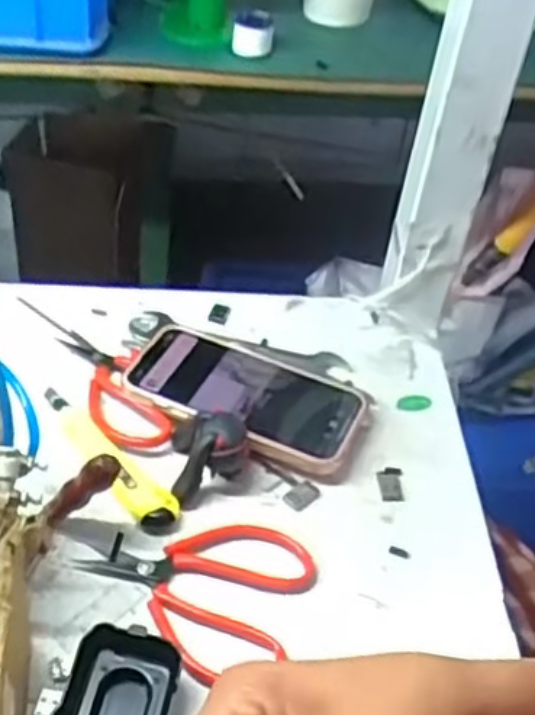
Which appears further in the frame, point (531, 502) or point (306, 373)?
point (531, 502)

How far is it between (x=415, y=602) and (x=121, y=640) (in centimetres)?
16.6

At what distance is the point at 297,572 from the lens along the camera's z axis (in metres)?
0.481

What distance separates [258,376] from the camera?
0.584 m

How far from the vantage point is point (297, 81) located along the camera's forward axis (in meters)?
0.642

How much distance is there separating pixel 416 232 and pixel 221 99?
0.582 feet

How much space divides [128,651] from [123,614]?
3.5 cm

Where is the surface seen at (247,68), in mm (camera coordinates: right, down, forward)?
(-16, -197, 637)

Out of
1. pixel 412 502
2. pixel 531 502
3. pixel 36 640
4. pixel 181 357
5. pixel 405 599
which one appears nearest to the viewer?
pixel 36 640

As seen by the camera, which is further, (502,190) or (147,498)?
(502,190)

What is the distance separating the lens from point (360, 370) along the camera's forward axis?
62.2 cm

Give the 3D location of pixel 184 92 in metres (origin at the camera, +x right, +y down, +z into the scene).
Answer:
(-0.061, -0.188, 0.653)

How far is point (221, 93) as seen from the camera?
65.0 cm

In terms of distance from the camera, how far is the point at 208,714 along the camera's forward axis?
0.254 metres

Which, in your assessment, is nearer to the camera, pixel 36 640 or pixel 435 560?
pixel 36 640

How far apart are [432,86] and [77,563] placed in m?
0.406

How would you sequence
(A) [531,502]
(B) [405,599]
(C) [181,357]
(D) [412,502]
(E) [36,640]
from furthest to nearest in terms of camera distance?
(A) [531,502]
(C) [181,357]
(D) [412,502]
(B) [405,599]
(E) [36,640]

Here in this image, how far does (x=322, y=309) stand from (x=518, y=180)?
31.5cm

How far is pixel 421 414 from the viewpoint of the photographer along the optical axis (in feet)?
1.958

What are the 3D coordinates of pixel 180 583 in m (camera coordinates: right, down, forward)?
(-0.047, 0.124, 0.469)

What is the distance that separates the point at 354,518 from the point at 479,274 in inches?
18.23

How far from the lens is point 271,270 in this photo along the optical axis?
4.014 ft

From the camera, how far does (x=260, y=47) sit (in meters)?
0.643
